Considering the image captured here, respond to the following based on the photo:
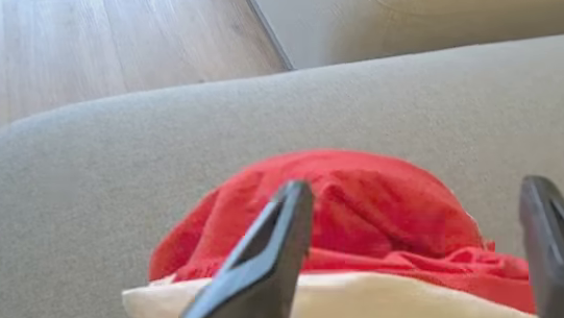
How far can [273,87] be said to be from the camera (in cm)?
49.3

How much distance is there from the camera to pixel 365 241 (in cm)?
26.9

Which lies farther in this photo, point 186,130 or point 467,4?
point 467,4

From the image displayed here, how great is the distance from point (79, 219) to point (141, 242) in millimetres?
50

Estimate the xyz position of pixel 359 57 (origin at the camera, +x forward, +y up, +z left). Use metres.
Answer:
(0.688, 0.136, -0.102)

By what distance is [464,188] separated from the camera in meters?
0.406

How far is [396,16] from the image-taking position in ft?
2.097

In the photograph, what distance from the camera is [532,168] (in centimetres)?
42.1

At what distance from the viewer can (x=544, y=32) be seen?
695 mm

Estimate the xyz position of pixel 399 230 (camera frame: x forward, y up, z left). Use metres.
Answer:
(0.271, -0.038, -0.062)

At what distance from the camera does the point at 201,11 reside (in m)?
1.158

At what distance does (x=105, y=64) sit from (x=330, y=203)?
0.870 m

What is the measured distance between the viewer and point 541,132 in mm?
450

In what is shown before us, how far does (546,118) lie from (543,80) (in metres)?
0.061

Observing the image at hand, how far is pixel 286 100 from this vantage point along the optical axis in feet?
1.568

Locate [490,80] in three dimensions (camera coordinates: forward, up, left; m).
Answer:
(0.498, 0.079, -0.212)

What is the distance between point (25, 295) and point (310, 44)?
1.709 ft

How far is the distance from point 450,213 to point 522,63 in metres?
0.331

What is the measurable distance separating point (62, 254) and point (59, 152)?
0.095m

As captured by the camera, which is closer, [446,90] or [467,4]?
[446,90]
